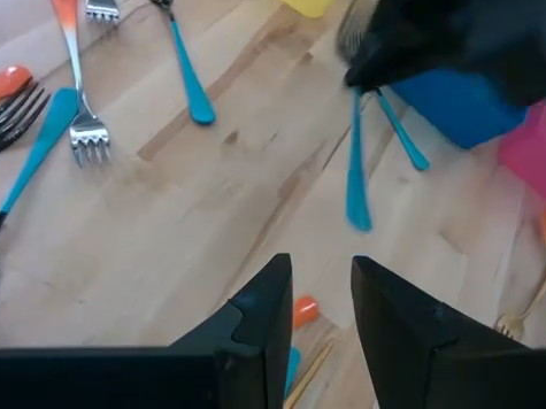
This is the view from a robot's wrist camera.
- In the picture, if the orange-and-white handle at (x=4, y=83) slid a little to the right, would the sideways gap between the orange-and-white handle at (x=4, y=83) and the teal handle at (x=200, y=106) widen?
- No
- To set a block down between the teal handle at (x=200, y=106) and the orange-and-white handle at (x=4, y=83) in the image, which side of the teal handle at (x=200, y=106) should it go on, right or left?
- Left
